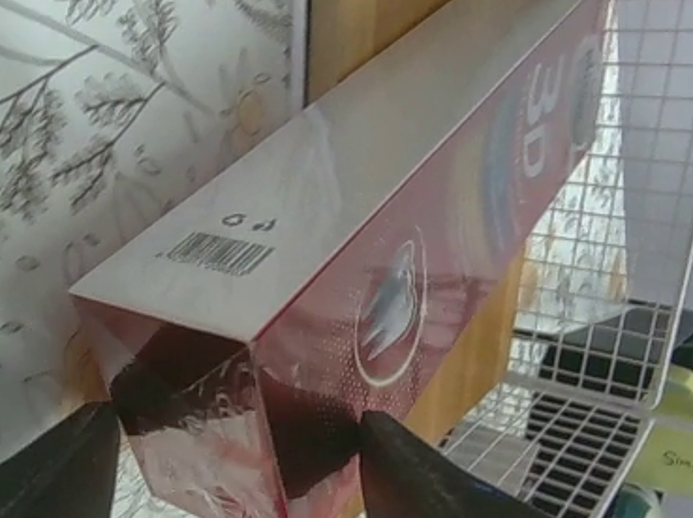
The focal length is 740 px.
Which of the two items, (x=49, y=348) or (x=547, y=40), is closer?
(x=49, y=348)

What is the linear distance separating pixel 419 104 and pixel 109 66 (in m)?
0.071

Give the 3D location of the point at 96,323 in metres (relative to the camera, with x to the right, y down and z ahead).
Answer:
(-0.045, 0.012, 0.130)

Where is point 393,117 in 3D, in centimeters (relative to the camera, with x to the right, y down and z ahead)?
(1.0, -3.2, 17.3)

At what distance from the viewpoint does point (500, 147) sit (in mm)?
191

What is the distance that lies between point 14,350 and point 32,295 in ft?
0.037

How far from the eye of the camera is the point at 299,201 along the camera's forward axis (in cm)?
14.3

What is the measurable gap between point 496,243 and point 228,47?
84 mm

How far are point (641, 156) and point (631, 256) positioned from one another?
0.127 metres

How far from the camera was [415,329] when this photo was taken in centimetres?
16.2

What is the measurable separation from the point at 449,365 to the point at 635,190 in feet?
1.259

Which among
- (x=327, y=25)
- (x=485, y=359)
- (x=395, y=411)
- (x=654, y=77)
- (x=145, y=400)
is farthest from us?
(x=654, y=77)

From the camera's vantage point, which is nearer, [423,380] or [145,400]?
[145,400]

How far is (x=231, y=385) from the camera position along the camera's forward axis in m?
0.115

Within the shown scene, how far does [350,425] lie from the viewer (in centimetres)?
14.1

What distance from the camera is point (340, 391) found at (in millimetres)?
136

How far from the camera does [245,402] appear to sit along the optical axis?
0.115 m

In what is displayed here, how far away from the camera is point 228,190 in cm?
15.3

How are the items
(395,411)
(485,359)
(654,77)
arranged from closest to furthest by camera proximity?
(395,411) < (485,359) < (654,77)

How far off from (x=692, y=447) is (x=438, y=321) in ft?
1.538

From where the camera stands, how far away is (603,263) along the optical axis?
61.8 cm

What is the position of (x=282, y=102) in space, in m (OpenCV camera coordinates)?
(-0.017, -0.041, 0.199)

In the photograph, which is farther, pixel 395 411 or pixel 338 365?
pixel 395 411
